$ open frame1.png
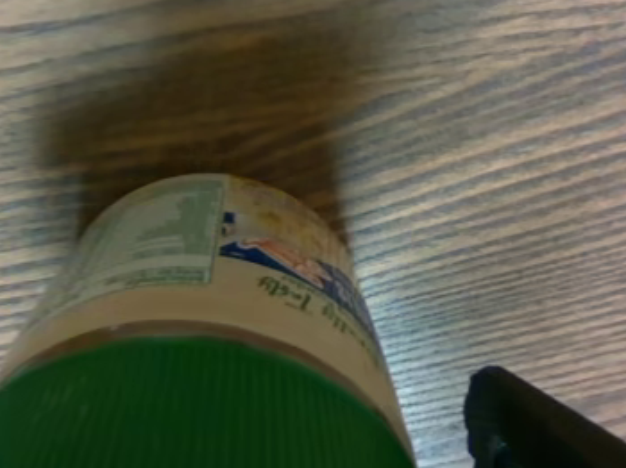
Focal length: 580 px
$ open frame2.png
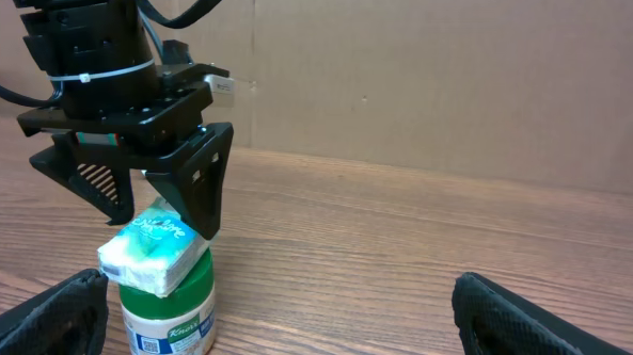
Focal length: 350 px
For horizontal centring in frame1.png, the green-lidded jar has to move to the right.
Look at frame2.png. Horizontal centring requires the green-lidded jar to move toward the right.
